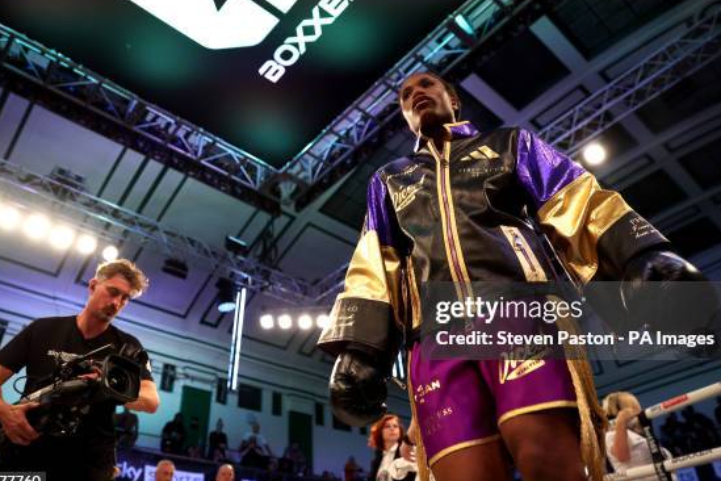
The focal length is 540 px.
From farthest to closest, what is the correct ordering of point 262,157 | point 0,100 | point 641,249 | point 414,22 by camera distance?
point 0,100 → point 262,157 → point 414,22 → point 641,249

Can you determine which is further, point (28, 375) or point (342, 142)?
point (342, 142)

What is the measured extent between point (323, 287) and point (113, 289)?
9.03m

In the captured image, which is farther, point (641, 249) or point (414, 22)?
point (414, 22)

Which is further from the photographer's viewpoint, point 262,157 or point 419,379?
point 262,157

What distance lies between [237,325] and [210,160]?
119 inches

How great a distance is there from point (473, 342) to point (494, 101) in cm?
1061

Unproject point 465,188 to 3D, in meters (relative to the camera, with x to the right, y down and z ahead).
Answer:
(0.30, -0.15, 1.54)

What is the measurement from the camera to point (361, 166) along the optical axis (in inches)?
466

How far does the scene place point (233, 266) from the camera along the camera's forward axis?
34.9 ft

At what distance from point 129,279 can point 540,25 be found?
9.67 metres

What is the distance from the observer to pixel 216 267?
10.4 m

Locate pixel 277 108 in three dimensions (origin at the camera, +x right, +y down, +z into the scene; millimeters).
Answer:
(-1058, -1685, 6832)

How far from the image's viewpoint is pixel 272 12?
5.88 m

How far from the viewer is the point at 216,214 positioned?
39.2ft

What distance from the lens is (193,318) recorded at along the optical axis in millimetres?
13620

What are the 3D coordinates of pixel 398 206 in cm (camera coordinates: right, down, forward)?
(12, -10, 164)

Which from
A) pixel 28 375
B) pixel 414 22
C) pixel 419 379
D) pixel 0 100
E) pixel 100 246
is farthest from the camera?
pixel 100 246

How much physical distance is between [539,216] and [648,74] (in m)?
9.97

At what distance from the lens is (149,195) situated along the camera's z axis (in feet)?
36.8

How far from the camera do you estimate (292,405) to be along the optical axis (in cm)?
1524

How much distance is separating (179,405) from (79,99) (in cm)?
818

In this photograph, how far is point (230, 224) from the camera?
12164 mm
